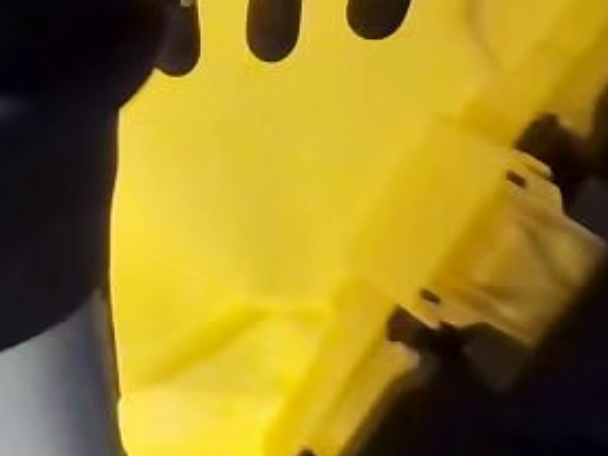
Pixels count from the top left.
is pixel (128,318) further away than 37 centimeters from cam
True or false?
False.
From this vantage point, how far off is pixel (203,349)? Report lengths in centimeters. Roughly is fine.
I'd say 33 centimeters.
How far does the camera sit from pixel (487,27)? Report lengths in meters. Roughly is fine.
0.35 meters, roughly.
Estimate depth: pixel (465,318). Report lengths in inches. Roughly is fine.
Depth: 16 inches.
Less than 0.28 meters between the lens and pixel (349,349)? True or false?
False.
